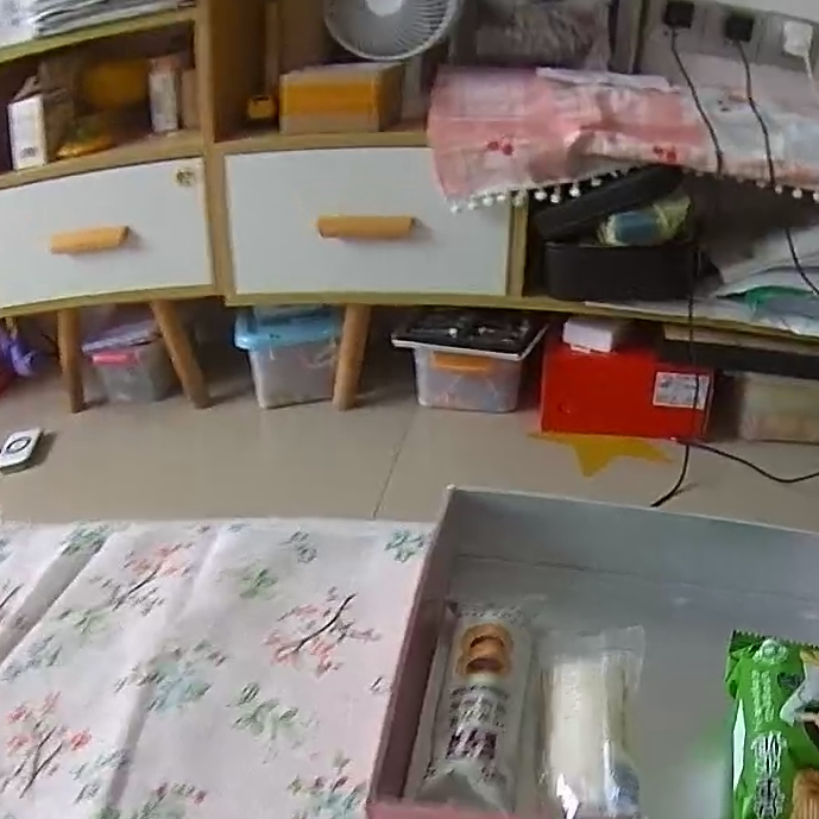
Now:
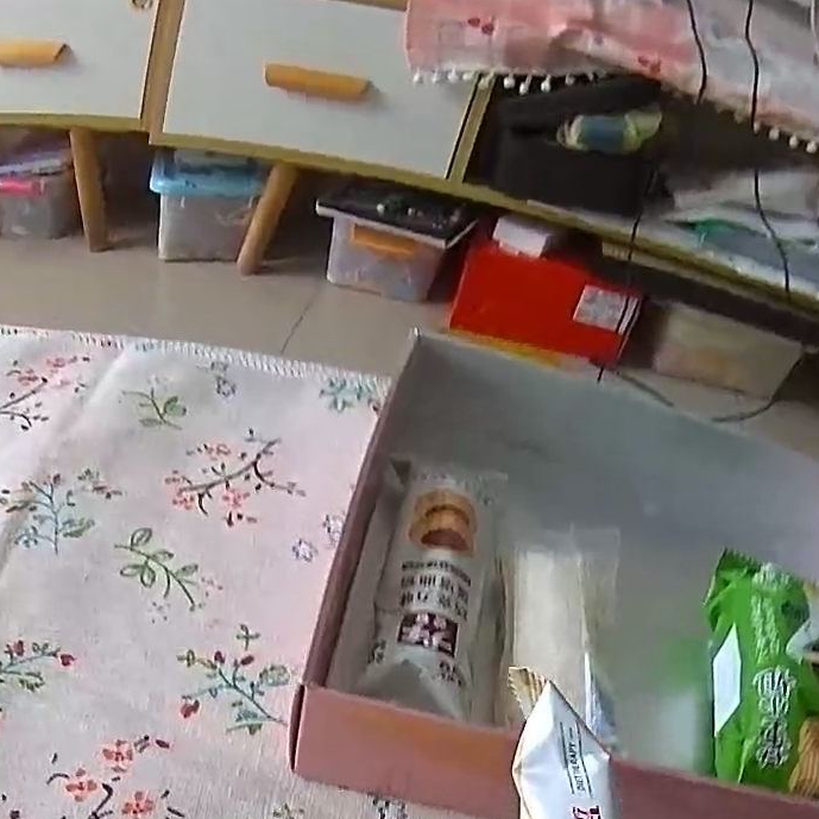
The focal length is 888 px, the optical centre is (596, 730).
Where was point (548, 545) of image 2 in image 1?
[579, 652]
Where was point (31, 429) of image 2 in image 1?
[151, 612]
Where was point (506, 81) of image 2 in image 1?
[538, 194]
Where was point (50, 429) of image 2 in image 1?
[167, 611]
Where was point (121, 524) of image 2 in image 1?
[232, 685]
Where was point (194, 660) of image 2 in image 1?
[299, 787]
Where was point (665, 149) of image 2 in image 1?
[701, 228]
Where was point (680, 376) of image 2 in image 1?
[766, 440]
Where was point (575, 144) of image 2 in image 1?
[615, 242]
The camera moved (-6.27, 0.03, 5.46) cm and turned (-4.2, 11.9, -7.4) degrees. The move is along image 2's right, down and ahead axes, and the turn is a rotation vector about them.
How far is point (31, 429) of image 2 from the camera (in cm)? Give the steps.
Match in image 1: (151, 612)
Lens distortion: too large to triangulate
Depth ~ 28.7 cm
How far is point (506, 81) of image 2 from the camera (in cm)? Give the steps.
Match in image 1: (538, 194)
Lens distortion: too large to triangulate
Depth ~ 75.6 cm
